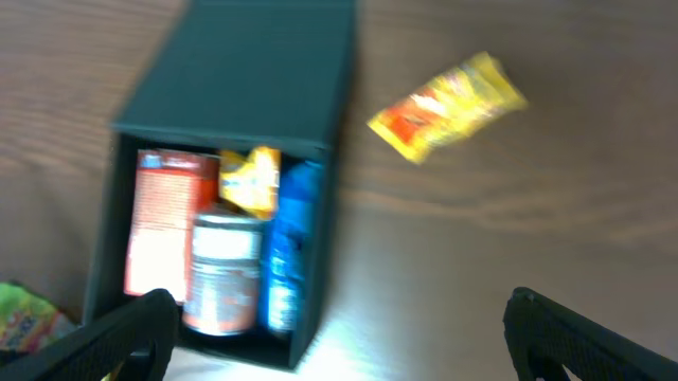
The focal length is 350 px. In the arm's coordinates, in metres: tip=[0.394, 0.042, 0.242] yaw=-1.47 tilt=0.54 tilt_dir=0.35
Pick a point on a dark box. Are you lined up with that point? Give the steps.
Dark box: at (241, 90)
Spot straight below the gripper: (375, 248)
Gap right in the image: about -0.118 m
Gap up in the image: about 0.146 m
Image right, in the arm's axes = (cos(yaw), sin(yaw)) = (cos(-1.47), sin(-1.47)) = (0.101, -0.995)
Image up, in the arm's axes = (-sin(yaw), cos(yaw)) = (0.995, 0.101)
Move = gap right * image right + gap up * image up = -0.118 * (0.101, -0.995) + 0.146 * (0.995, 0.101) = (0.133, 0.132) m
Goal = tip + move = (0.394, 0.042) + (0.133, 0.132) = (0.527, 0.174) m
Distance to move = sqrt(0.133^2 + 0.132^2) = 0.187 m
Lined up (within 0.02 m)? 0.187 >= 0.02, so no
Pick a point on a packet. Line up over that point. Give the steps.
Packet: at (469, 95)
Spot straight below the gripper: (375, 248)
Gap right in the image: about 0.089 m
Gap up in the image: about 0.141 m
Image right, in the arm's axes = (cos(yaw), sin(yaw)) = (cos(-1.47), sin(-1.47)) = (0.101, -0.995)
Image up, in the arm's axes = (-sin(yaw), cos(yaw)) = (0.995, 0.101)
Move = gap right * image right + gap up * image up = 0.089 * (0.101, -0.995) + 0.141 * (0.995, 0.101) = (0.149, -0.074) m
Goal = tip + move = (0.394, 0.042) + (0.149, -0.074) = (0.543, -0.032) m
Distance to move = sqrt(0.149^2 + (-0.074)^2) = 0.166 m
Lined up before moving (within 0.02 m)? 0.166 >= 0.02, so no
